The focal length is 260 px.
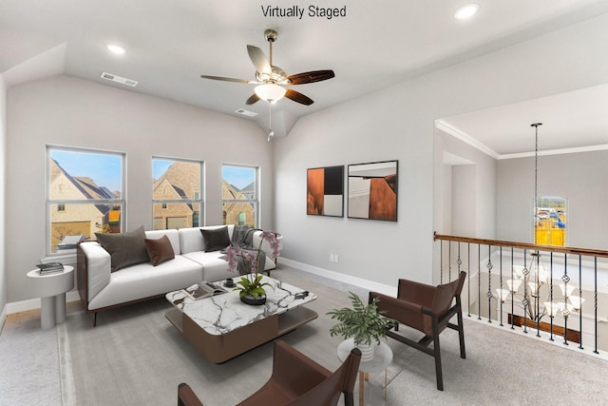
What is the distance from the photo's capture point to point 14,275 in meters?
3.22

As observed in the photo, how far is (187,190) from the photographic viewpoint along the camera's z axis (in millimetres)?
4770

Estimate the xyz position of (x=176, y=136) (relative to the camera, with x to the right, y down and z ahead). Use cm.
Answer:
(-225, -117, 452)

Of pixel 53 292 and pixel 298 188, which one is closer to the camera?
pixel 53 292

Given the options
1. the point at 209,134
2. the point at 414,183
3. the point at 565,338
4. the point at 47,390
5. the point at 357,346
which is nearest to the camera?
the point at 357,346

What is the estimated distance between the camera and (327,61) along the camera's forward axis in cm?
311

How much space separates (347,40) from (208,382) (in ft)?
11.2

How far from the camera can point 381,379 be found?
2027 millimetres

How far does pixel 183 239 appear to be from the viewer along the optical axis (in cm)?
426

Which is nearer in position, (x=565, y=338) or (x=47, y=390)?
(x=47, y=390)

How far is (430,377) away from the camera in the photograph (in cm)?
208

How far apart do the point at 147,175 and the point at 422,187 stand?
14.0ft

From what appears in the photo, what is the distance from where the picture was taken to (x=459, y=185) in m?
5.75

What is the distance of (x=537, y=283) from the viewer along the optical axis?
373 centimetres

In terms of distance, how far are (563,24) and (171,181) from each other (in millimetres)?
5435

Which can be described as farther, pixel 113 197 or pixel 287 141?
pixel 287 141

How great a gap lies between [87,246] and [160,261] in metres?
0.82

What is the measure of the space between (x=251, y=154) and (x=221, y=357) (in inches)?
165

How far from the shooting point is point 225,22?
2.45 m

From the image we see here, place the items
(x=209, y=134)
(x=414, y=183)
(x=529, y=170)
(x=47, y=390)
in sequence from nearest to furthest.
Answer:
(x=47, y=390) → (x=414, y=183) → (x=209, y=134) → (x=529, y=170)

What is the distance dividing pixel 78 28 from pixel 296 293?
3.50 meters

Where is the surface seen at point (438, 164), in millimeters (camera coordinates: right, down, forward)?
(1839, -520, 3508)

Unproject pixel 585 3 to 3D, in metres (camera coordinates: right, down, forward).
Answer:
(2.38, -1.68, 2.16)
